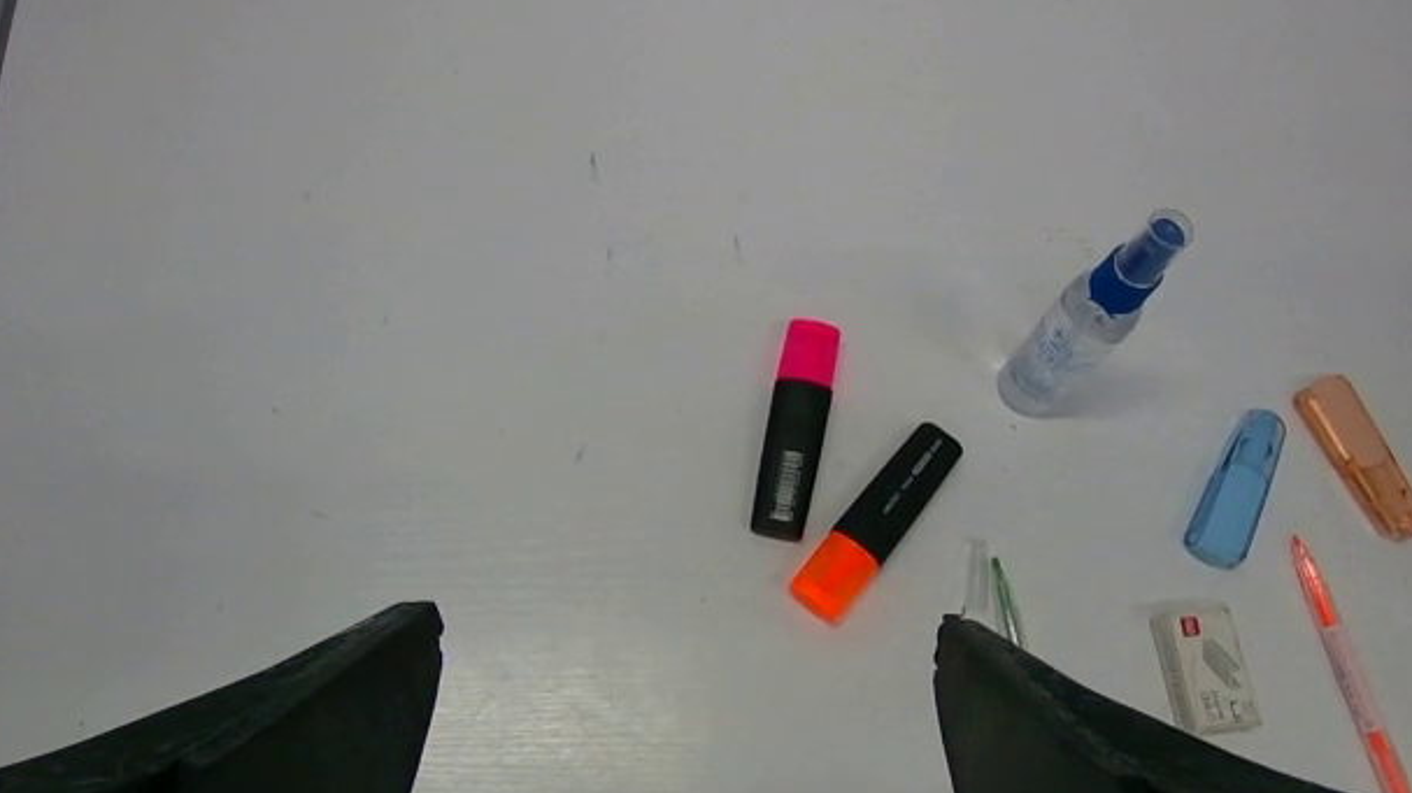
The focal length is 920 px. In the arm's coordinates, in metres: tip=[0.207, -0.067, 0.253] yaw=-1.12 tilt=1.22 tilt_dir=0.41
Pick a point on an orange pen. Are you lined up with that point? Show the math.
Orange pen: at (1348, 680)
Where the gripper would land if it went straight down: (651, 759)
Error right in the picture ≈ 0.312 m
Error up in the picture ≈ 0.037 m
Picture right, in the arm's axes = (cos(yaw), sin(yaw)) = (cos(-1.12), sin(-1.12)) = (0.436, -0.900)
Picture up, in the arm's axes = (-sin(yaw), cos(yaw)) = (0.900, 0.436)
Move = error right × picture right + error up × picture up = 0.312 × (0.436, -0.900) + 0.037 × (0.900, 0.436) = (0.169, -0.265) m
Goal = tip + move = (0.207, -0.067) + (0.169, -0.265) = (0.376, -0.332) m
Length of the move = √(0.169² + (-0.265)²) = 0.314 m
Lined up (within 0.02 m)? 0.314 ≥ 0.02, so no
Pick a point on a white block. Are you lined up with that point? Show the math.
White block: at (1206, 668)
Where the gripper would land if it went straight down: (651, 759)
Error right in the picture ≈ 0.237 m
Error up in the picture ≈ 0.039 m
Picture right, in the arm's axes = (cos(yaw), sin(yaw)) = (cos(-1.12), sin(-1.12)) = (0.436, -0.900)
Picture up, in the arm's axes = (-sin(yaw), cos(yaw)) = (0.900, 0.436)
Move = error right × picture right + error up × picture up = 0.237 × (0.436, -0.900) + 0.039 × (0.900, 0.436) = (0.138, -0.196) m
Goal = tip + move = (0.207, -0.067) + (0.138, -0.196) = (0.345, -0.263) m
Length of the move = √(0.138² + (-0.196)²) = 0.240 m
Lined up (within 0.02 m)? 0.240 ≥ 0.02, so no
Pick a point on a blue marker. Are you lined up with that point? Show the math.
Blue marker: at (1234, 487)
Where the gripper would land if it went straight down: (651, 759)
Error right in the picture ≈ 0.265 m
Error up in the picture ≈ 0.124 m
Picture right, in the arm's axes = (cos(yaw), sin(yaw)) = (cos(-1.12), sin(-1.12)) = (0.436, -0.900)
Picture up, in the arm's axes = (-sin(yaw), cos(yaw)) = (0.900, 0.436)
Move = error right × picture right + error up × picture up = 0.265 × (0.436, -0.900) + 0.124 × (0.900, 0.436) = (0.227, -0.184) m
Goal = tip + move = (0.207, -0.067) + (0.227, -0.184) = (0.434, -0.251) m
Length of the move = √(0.227² + (-0.184)²) = 0.292 m
Lined up (within 0.02 m)? 0.292 ≥ 0.02, so no
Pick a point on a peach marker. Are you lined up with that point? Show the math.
Peach marker: at (1357, 452)
Where the gripper would land if it went straight down: (651, 759)
Error right in the picture ≈ 0.332 m
Error up in the picture ≈ 0.144 m
Picture right, in the arm's axes = (cos(yaw), sin(yaw)) = (cos(-1.12), sin(-1.12)) = (0.436, -0.900)
Picture up, in the arm's axes = (-sin(yaw), cos(yaw)) = (0.900, 0.436)
Move = error right × picture right + error up × picture up = 0.332 × (0.436, -0.900) + 0.144 × (0.900, 0.436) = (0.274, -0.236) m
Goal = tip + move = (0.207, -0.067) + (0.274, -0.236) = (0.481, -0.303) m
Length of the move = √(0.274² + (-0.236)²) = 0.362 m
Lined up (within 0.02 m)? 0.362 ≥ 0.02, so no
